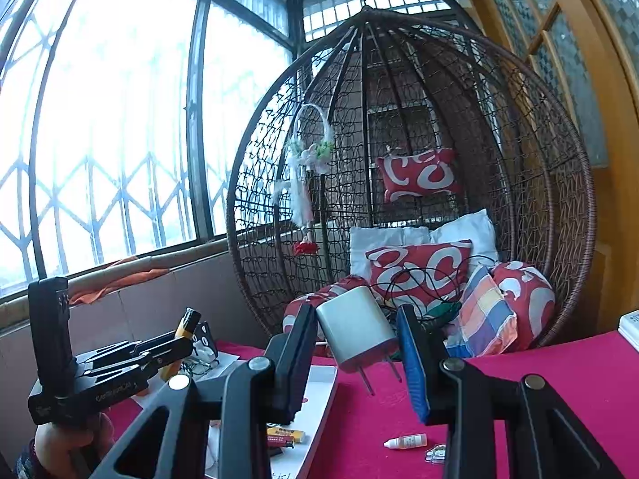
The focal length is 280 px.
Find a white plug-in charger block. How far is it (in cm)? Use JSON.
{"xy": [356, 330], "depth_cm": 10.7}
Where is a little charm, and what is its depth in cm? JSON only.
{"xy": [435, 451], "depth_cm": 28.5}
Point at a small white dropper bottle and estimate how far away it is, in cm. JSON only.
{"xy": [407, 442], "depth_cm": 31.2}
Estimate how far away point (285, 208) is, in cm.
96.3
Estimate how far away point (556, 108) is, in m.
0.46
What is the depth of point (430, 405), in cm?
6.3
